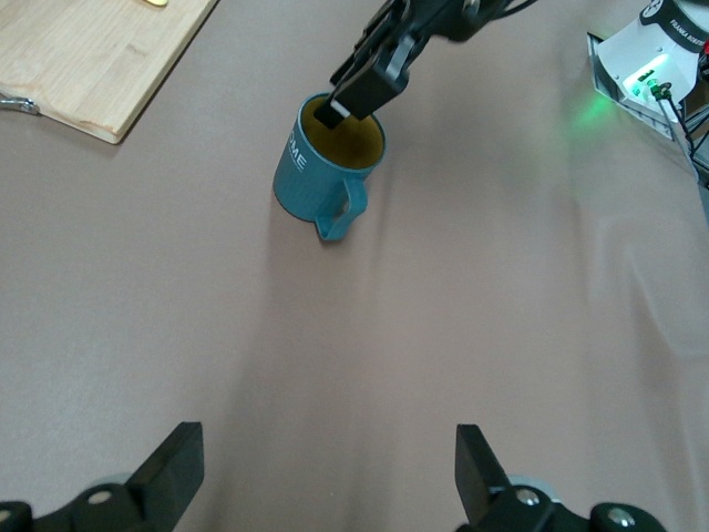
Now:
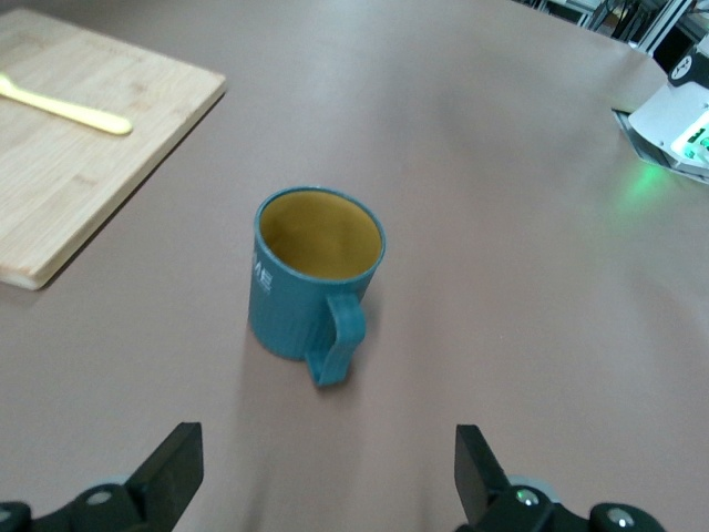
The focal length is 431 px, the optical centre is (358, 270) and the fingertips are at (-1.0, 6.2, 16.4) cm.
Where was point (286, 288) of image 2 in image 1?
[314, 170]
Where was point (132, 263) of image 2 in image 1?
[183, 130]
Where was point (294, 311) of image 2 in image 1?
[315, 187]
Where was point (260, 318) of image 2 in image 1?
[288, 188]
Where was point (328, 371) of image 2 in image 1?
[334, 232]
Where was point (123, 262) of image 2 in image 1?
[176, 128]
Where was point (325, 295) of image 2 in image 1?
[342, 178]
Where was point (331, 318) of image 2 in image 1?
[343, 195]
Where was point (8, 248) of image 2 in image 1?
[92, 107]
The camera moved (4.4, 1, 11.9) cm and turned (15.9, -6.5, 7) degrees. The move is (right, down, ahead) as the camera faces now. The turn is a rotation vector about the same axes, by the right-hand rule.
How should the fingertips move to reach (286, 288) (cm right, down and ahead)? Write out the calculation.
Match in image 1: (314, 170)
Lens distortion: small
With the camera's turn undone = (314, 170) rotated by (-15.9, 6.5, -7) degrees = (359, 294)
Shift in x = 359 − 286 = 73 px
Pixels from centre = 359 − 358 = 1 px
Depth = (focal length × move right − pixels from centre × move ahead) ÷ shift = (431 × 4.4 − 1 × 11.9) ÷ 73 = (1896.4 − 11.9) ÷ 73 = 1884.5 ÷ 73 = 25.8 cm
Right of the camera = (x − centre x) × depth ÷ focal length = (286 − 358) × 25.8 ÷ 431 = -4.3 cm
Down from the camera = (y − centre y) × depth ÷ focal length = (288 − 270) × 25.8 ÷ 431 = 1.1 cm
From the fingertips = (right, down, depth) − fingertips = (-4.3, 1.1, 25.8) − (-1.0, 6.2, 16.4) = (-3.3, -5.1, 9.4) cm
Between the fingers? no
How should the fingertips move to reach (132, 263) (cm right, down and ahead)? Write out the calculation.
Match in image 1: (183, 130)
Lens distortion: small
With the camera's turn undone = (183, 130) rotated by (-15.9, 6.5, -7) degrees = (236, 274)
Shift in x = 236 − 132 = 104 px
Pixels from centre = 236 − 358 = -122 px
Depth = (focal length × move right − pixels from centre × move ahead) ÷ shift = (431 × 4.4 − (-122) × 11.9) ÷ 104 = (1896.4 − (-1451.8)) ÷ 104 = 3348.2 ÷ 104 = 32.2 cm
Right of the camera = (x − centre x) × depth ÷ focal length = (132 − 358) × 32.2 ÷ 431 = -16.9 cm
Down from the camera = (y − centre y) × depth ÷ focal length = (263 − 270) × 32.2 ÷ 431 = -0.5 cm
From the fingertips = (right, down, depth) − fingertips = (-16.9, -0.5, 32.2) − (-1.0, 6.2, 16.4) = (-15.9, -6.7, 15.8) cm
Between the fingers? no
